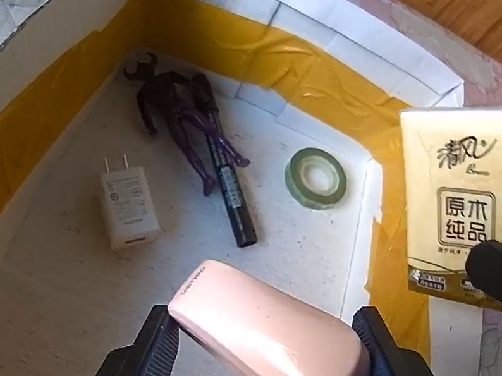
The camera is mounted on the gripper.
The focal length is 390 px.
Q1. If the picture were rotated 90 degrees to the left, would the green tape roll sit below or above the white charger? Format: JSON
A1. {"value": "above"}

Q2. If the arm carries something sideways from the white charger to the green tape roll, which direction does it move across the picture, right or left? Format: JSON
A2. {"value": "right"}

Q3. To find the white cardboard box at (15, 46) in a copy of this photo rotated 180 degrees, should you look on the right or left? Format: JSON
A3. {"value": "right"}

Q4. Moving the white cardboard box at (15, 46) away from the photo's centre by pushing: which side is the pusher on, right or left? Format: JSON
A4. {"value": "right"}

